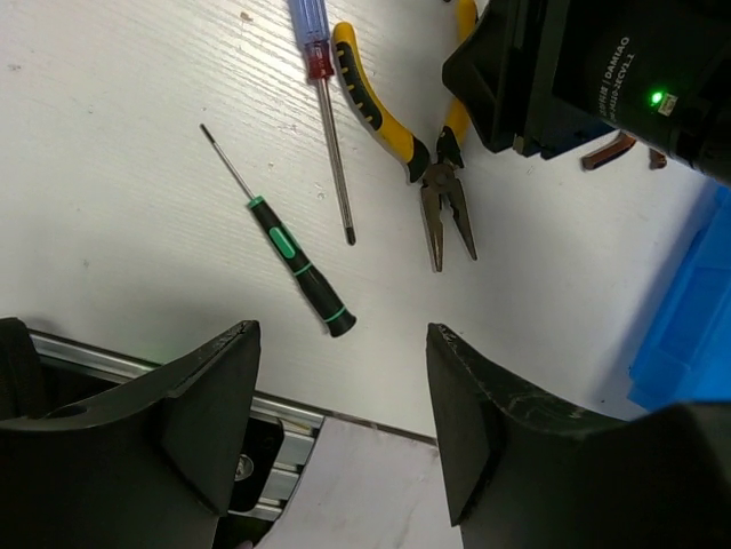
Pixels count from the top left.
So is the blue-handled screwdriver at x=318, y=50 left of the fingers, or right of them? left
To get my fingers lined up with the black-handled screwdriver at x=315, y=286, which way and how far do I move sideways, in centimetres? left 2.0 cm
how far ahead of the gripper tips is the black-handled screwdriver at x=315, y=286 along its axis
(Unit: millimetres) 89 mm
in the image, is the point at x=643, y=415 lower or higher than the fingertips lower
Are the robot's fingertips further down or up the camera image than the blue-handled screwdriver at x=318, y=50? down
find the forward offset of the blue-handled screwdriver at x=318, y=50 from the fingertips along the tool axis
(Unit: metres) 0.170 m
